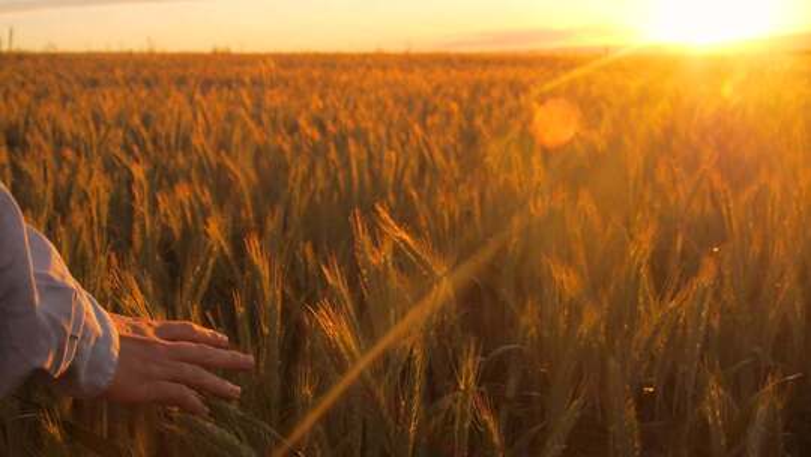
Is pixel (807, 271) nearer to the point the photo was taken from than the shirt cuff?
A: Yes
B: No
B
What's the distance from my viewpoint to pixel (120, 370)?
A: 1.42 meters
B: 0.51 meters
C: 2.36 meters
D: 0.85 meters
A
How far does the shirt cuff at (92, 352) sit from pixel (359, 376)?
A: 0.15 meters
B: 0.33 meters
B
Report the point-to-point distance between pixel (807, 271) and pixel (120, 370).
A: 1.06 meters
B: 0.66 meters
A
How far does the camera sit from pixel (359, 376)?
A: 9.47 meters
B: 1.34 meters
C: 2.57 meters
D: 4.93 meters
B
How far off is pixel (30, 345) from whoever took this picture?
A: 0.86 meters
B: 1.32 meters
B
